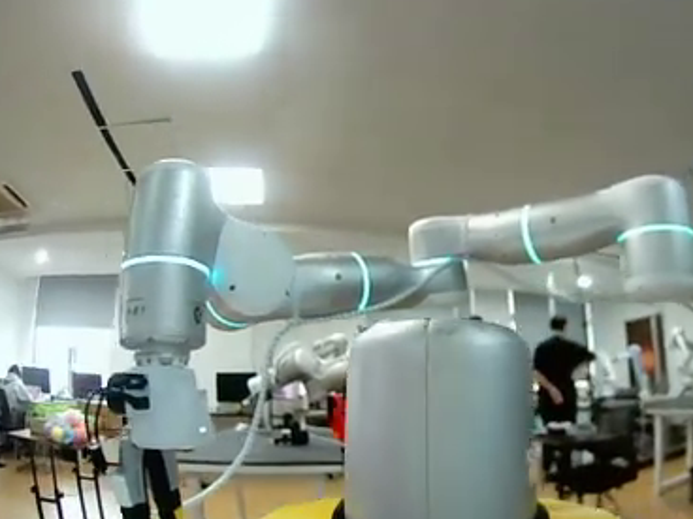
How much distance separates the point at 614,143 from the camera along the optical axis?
2.313 meters

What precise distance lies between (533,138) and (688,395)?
2.476 metres

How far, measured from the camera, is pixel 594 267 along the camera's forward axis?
173.07 inches

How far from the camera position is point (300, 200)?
11.821 feet

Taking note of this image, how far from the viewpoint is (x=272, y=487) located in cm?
325.1

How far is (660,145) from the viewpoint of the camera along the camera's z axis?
85.32 inches

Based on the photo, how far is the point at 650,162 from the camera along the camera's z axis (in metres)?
2.390

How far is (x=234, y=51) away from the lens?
5.988 ft

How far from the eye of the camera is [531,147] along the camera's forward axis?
2584 mm

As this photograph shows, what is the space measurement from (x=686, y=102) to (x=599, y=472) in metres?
2.411

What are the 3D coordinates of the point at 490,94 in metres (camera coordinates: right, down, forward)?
(0.794, -1.027, 2.158)

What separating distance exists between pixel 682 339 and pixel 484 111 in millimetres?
2537

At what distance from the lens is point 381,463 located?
3.00 inches

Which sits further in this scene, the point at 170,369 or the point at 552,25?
the point at 552,25

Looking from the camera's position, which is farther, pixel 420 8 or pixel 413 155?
pixel 413 155

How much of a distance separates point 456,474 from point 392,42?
215.4 cm

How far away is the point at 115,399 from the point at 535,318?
16.969 ft

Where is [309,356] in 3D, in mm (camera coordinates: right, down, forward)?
(-155, 382, 1576)

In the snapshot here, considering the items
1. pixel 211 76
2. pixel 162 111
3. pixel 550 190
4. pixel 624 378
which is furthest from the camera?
pixel 624 378

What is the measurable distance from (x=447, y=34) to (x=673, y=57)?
1.246 m

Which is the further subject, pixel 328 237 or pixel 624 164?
pixel 328 237

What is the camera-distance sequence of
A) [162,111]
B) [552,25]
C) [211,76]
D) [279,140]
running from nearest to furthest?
[552,25] → [211,76] → [162,111] → [279,140]

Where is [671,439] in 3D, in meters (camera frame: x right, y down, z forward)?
(3.311, 1.792, 2.796)
